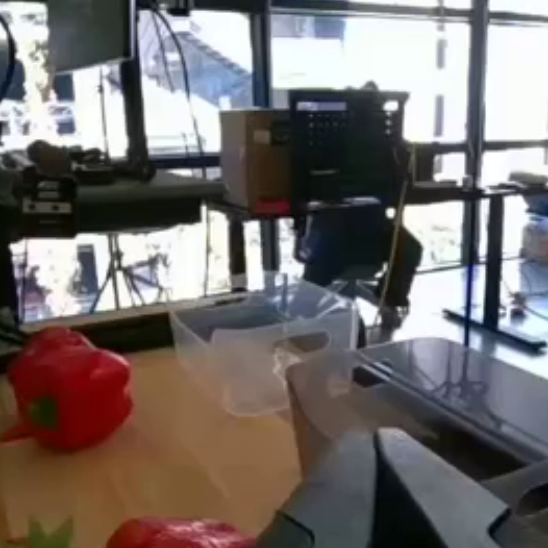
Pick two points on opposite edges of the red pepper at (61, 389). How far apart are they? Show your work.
Physical span ≈ 8.9 cm
Edges: (14, 385), (130, 396)
Apparent span = √((130 − 14)² + (396 − 385)²) = 117 px
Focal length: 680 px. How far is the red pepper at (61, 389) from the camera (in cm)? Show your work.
Depth = focal length × physical span ÷ apparent span = 680 × 8.9 ÷ 117 = 51.7 cm
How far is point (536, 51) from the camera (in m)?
4.17
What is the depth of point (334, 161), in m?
2.14
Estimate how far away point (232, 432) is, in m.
0.56
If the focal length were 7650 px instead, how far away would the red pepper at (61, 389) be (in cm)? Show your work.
Depth = focal length × physical span ÷ apparent span = 7650 × 8.9 ÷ 117 = 581.9 cm
